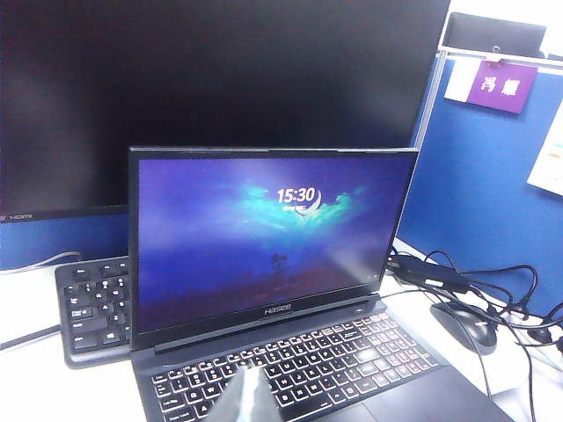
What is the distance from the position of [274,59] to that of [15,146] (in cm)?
30.5

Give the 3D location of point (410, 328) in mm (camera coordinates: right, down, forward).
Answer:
(169, 162, 559)

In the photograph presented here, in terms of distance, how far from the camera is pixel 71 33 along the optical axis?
0.39 metres

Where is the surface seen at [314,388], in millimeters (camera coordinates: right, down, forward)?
(28, 192, 438)

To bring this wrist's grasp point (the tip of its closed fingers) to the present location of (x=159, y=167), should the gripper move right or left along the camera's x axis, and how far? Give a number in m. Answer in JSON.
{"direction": "left", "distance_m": 0.108}

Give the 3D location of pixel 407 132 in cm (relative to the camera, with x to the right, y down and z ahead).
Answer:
(20.2, -13.6, 68.2)

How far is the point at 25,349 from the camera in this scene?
17.35 inches

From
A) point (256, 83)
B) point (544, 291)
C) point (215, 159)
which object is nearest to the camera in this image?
point (215, 159)

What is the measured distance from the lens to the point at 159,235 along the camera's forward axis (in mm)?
391

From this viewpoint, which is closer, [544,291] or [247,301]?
[247,301]

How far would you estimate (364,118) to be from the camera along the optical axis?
2.035 ft

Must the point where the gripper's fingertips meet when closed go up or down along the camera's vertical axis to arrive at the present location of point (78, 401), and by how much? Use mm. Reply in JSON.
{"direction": "down", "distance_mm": 148}

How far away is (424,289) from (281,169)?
385 mm

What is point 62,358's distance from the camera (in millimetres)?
441

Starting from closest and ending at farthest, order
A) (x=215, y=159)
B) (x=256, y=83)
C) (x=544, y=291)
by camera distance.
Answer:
(x=215, y=159)
(x=256, y=83)
(x=544, y=291)

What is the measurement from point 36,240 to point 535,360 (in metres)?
0.74

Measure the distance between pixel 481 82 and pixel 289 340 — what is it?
25.43 inches

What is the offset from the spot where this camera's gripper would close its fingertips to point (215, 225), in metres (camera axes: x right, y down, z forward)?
(-0.068, -0.024, 0.321)

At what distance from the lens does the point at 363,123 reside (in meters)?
0.62

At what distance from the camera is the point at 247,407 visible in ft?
0.29

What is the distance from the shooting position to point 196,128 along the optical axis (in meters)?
0.50

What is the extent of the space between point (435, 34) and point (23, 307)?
0.70 meters

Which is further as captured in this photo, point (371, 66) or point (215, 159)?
point (371, 66)

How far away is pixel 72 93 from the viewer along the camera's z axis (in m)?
0.41

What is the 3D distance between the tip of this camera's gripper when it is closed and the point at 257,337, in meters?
0.42

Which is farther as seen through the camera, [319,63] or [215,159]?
[319,63]

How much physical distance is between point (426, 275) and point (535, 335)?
183 millimetres
